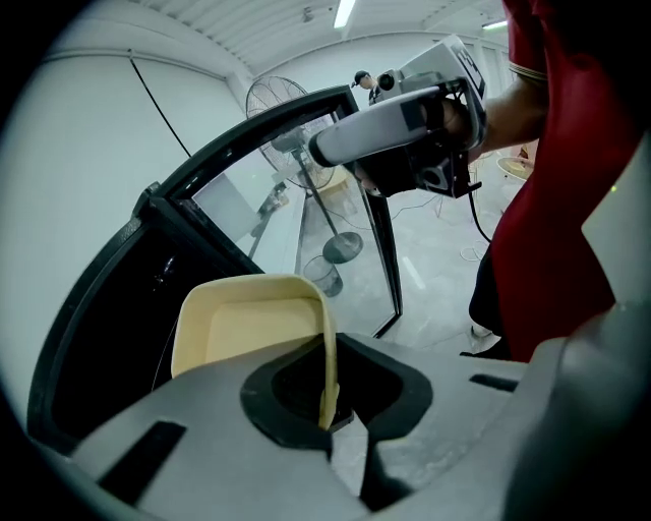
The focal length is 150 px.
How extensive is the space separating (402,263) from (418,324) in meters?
0.497

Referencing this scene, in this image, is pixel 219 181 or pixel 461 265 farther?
pixel 461 265

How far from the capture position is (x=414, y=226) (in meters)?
1.332

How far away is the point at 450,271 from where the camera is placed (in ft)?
3.053

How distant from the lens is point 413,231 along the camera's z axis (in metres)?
1.302

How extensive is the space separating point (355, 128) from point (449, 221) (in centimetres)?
160.1

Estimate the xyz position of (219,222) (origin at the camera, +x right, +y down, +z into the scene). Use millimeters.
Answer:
(-192, -66, 237)

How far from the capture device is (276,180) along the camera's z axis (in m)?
0.262

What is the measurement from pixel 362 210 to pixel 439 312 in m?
0.870

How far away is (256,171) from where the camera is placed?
235mm

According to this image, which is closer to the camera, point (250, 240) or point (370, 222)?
point (250, 240)

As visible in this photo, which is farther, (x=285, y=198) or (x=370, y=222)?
(x=370, y=222)

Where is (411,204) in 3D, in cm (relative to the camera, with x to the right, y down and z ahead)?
(94.7, -62.4, 154.1)

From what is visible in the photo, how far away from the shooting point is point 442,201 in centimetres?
134.8

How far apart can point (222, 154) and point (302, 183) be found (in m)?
0.159

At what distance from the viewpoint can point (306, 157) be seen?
0.882ft

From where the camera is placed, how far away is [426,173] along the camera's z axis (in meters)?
0.121
